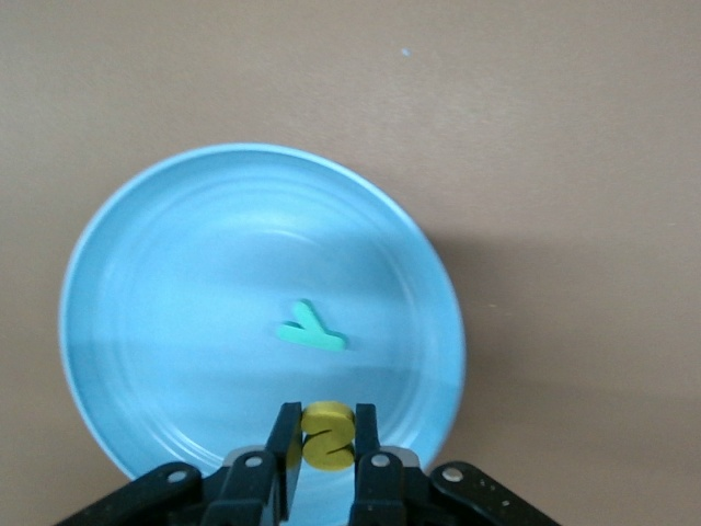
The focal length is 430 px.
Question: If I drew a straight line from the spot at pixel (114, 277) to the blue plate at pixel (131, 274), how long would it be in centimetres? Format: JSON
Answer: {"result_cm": 0.9}

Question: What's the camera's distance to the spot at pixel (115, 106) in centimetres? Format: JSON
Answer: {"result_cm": 21.2}

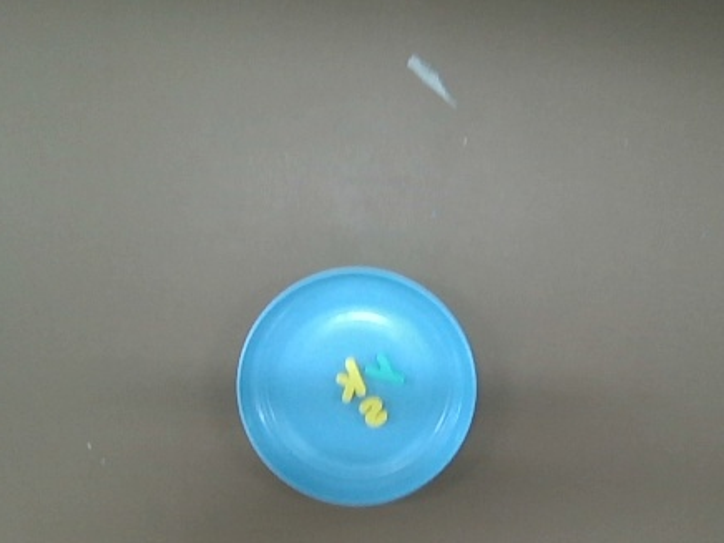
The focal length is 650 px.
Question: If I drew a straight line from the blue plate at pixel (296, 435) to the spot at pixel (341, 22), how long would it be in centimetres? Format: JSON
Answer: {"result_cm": 34.8}

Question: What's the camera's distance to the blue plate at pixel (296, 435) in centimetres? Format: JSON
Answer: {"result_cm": 54.2}

